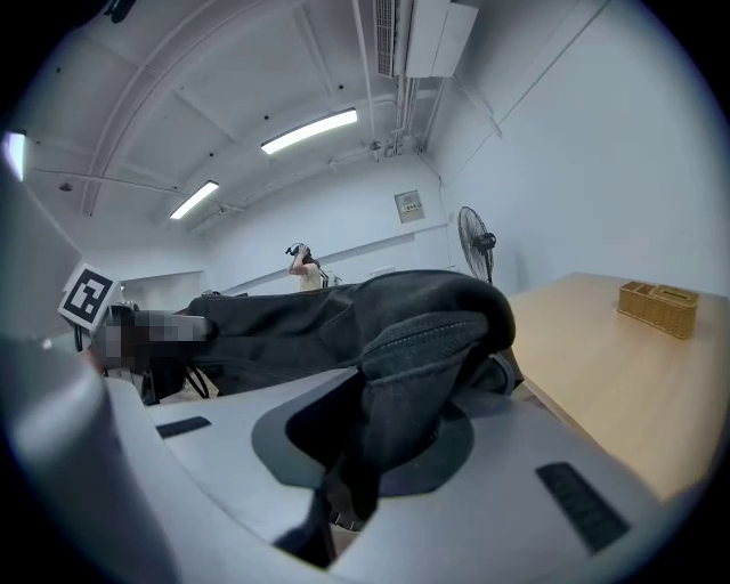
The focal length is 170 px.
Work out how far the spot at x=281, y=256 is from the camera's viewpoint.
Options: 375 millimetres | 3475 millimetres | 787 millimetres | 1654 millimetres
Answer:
3475 millimetres
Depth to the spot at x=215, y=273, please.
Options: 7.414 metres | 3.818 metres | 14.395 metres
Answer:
3.818 metres
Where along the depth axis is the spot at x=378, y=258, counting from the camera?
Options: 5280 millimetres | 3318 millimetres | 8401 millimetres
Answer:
3318 millimetres
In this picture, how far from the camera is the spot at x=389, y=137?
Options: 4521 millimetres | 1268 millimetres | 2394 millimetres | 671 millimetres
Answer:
2394 millimetres
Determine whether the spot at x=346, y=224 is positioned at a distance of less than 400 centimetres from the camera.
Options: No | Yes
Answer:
Yes
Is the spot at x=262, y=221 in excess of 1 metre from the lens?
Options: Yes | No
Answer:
Yes
